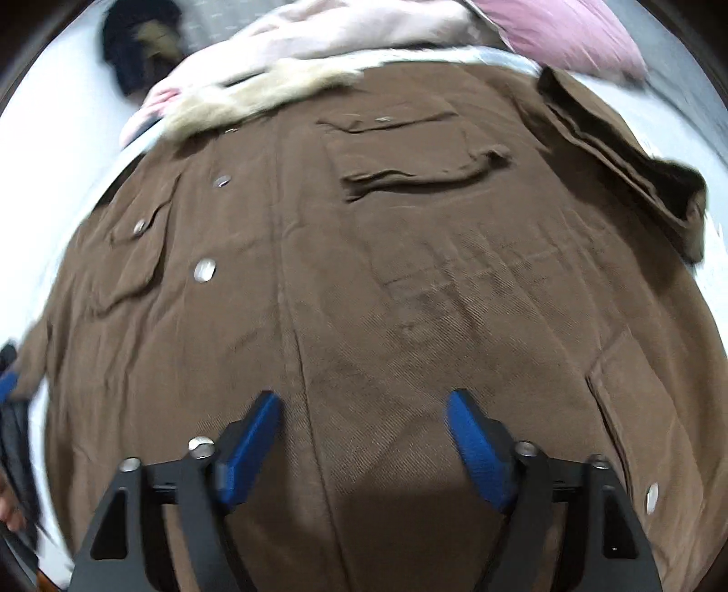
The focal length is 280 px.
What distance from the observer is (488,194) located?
0.479 feet

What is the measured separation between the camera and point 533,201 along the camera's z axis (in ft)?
0.455

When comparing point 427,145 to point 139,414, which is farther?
point 427,145

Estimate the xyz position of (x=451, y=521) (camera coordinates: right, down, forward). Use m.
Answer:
(0.034, 0.079, 0.086)

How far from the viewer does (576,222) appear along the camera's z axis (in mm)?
127

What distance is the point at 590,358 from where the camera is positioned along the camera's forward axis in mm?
99

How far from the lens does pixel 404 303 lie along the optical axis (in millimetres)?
127

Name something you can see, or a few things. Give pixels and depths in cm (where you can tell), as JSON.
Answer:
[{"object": "dark jacket", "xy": [136, 41]}, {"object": "coat", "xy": [364, 273], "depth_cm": 13.7}]

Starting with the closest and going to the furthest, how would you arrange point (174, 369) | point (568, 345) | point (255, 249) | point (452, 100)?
point (568, 345), point (174, 369), point (255, 249), point (452, 100)

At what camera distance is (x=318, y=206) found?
0.161m

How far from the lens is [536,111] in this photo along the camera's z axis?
0.143 meters

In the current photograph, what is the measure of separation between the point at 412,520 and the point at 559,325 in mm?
106

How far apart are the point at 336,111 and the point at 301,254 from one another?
0.184 metres

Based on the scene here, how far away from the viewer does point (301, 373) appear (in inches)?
4.77

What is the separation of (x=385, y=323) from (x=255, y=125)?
0.877 feet

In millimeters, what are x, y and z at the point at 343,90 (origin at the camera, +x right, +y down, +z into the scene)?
(-25, -254, 234)

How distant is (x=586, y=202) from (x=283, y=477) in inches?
9.10

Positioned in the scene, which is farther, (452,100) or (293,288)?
(452,100)
